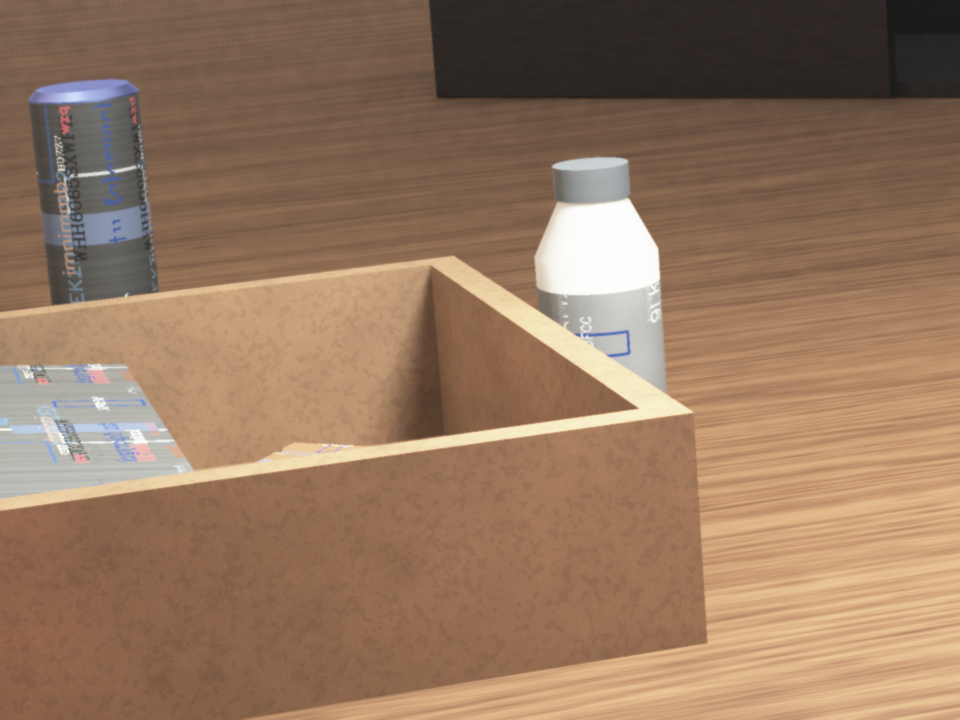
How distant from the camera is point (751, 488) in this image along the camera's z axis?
1001 mm

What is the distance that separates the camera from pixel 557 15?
2.109m

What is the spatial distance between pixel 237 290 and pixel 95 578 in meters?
0.303

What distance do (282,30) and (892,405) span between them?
183.9cm

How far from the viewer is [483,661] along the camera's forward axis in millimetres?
816

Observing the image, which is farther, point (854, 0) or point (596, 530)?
point (854, 0)

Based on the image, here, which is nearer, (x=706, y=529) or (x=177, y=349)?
(x=706, y=529)

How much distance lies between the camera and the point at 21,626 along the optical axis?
777 mm

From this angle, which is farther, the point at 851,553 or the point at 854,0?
the point at 854,0

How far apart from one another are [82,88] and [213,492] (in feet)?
1.763

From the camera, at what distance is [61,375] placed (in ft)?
3.311

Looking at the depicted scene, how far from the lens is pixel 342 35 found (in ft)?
9.065

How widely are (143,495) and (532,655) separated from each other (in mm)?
133

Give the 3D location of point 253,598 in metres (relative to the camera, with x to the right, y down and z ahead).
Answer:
(-0.068, 0.071, 0.793)

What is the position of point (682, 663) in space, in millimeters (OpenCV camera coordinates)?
(62, 93, 818)

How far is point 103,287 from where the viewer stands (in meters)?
1.286

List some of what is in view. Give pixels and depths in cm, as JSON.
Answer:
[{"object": "can", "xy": [93, 191], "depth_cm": 127.5}]

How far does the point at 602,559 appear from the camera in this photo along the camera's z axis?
2.689ft
